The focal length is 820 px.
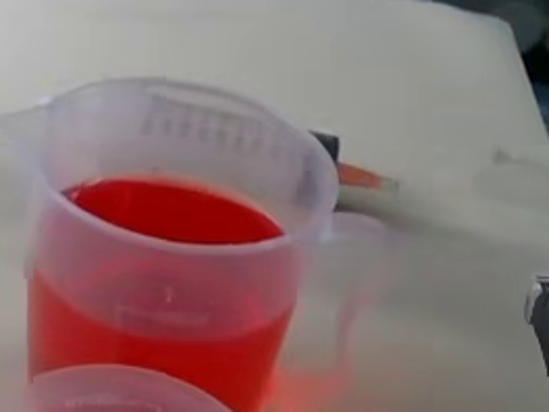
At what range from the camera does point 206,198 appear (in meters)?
0.271

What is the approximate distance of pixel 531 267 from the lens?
1.338ft

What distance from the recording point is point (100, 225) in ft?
0.664

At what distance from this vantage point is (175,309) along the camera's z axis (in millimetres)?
211

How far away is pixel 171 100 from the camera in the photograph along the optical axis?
272 millimetres

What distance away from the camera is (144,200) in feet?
0.881

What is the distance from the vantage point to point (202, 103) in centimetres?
27.4

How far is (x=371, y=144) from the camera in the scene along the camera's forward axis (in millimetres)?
475

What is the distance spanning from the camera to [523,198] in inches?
18.35
